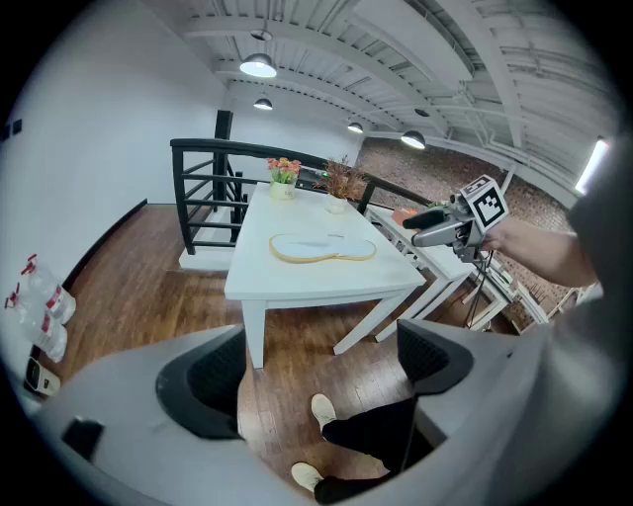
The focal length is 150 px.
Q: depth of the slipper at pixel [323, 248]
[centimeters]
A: 45.2 centimeters
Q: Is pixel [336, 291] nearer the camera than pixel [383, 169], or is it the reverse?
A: pixel [336, 291]
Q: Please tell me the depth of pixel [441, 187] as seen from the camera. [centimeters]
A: 341.6 centimeters
